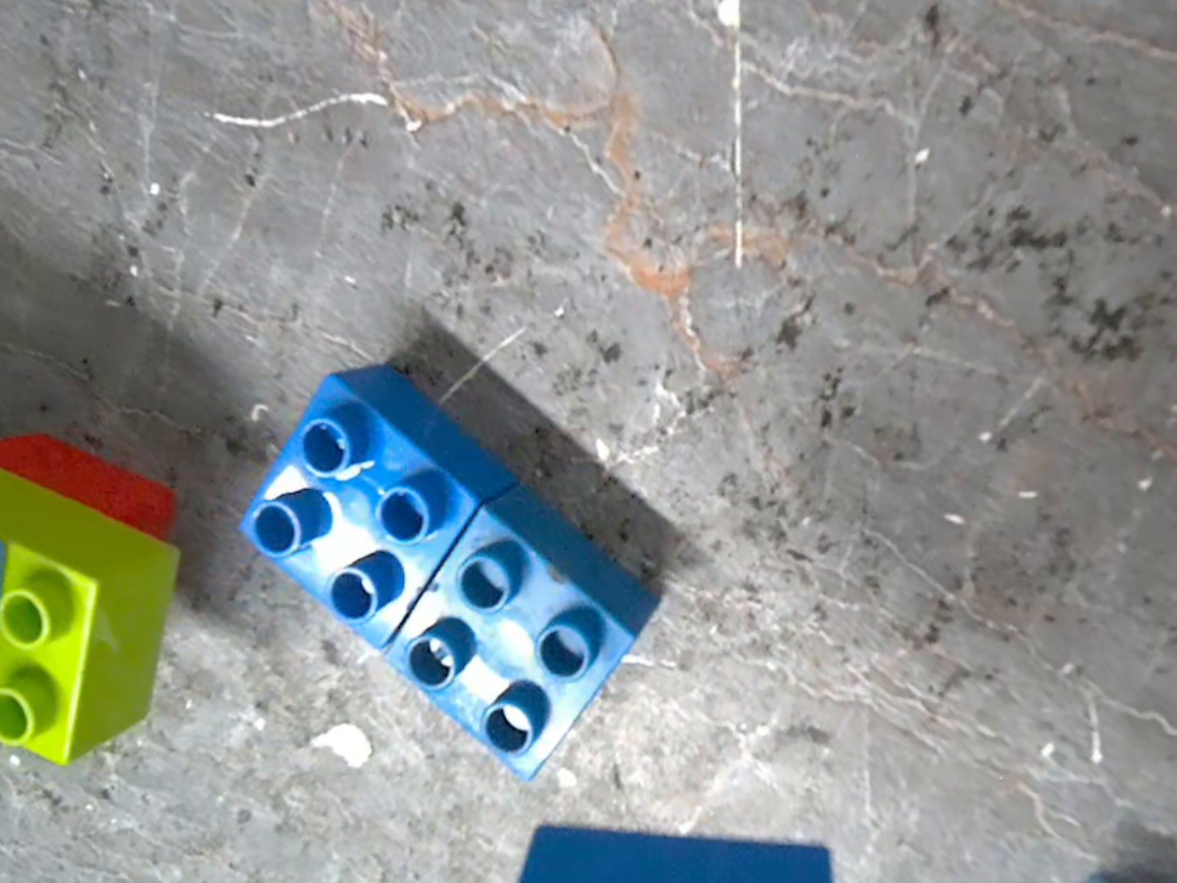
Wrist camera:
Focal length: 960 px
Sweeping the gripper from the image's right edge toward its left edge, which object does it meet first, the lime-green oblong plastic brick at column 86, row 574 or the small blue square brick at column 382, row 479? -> The small blue square brick.
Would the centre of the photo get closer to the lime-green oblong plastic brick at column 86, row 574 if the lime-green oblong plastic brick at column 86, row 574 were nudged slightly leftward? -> No.
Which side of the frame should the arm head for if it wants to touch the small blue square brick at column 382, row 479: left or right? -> Left.
